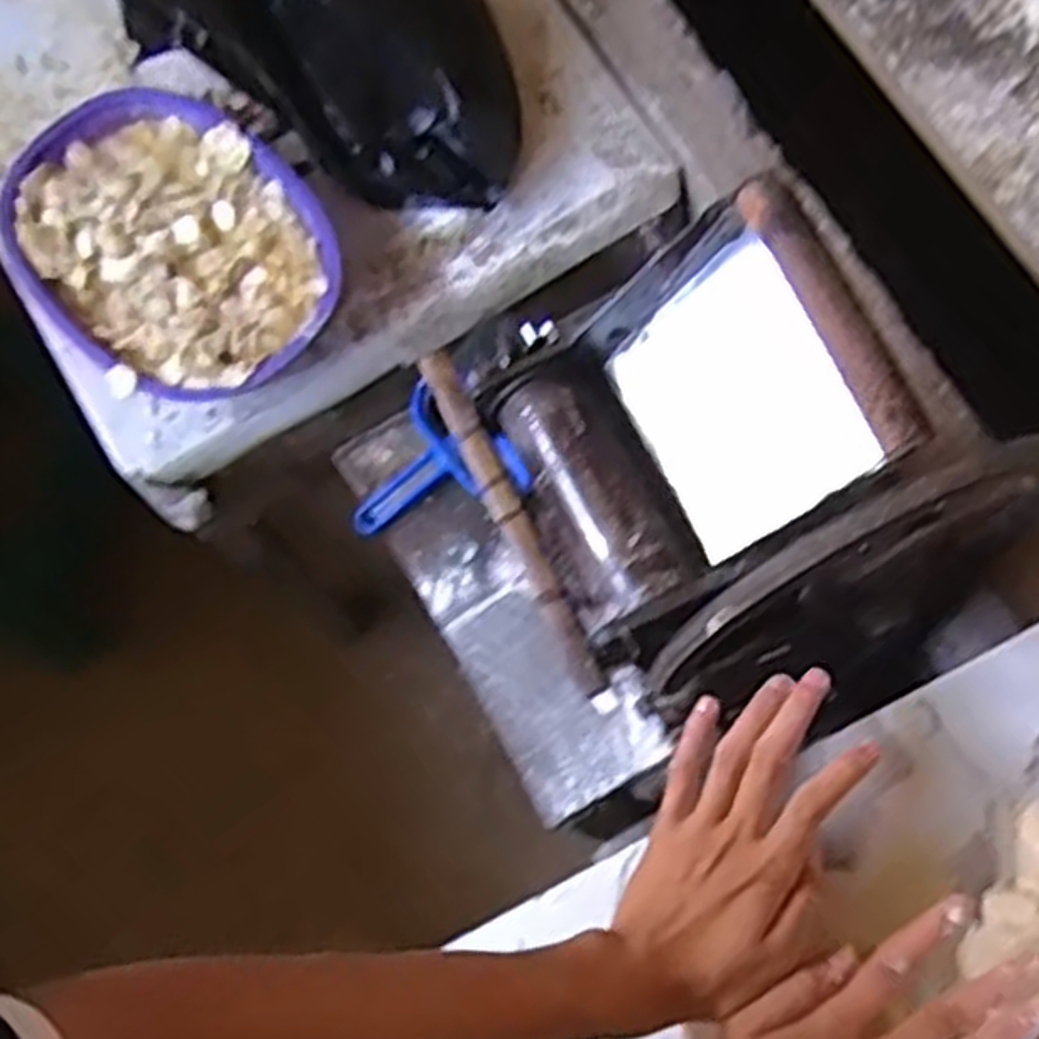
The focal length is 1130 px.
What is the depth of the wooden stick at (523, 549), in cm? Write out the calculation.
Edge pixels: (432, 353), (604, 707)
Physical size ≈ 23.0 cm
Size in pixels = √((604 - 432)² + (707 - 353)²) = 394 px
Distance = focal length · physical size / size in pixels = 1130 · 23.0 / 394 = 66.0 cm
